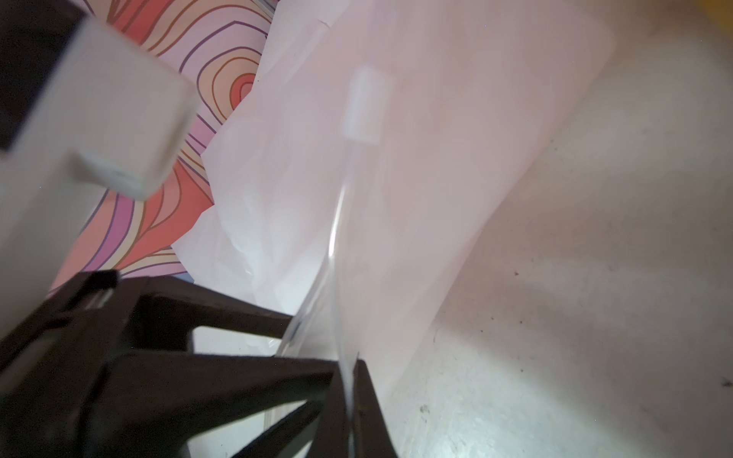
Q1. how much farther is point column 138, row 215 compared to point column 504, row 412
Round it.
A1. 34 cm

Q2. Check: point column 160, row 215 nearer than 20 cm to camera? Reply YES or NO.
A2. NO

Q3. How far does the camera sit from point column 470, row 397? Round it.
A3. 14 cm

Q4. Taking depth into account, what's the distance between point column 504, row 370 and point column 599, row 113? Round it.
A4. 13 cm

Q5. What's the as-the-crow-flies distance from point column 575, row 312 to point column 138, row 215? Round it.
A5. 61 cm

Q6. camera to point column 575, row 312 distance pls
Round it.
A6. 12 cm

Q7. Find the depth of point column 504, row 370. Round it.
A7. 13 cm

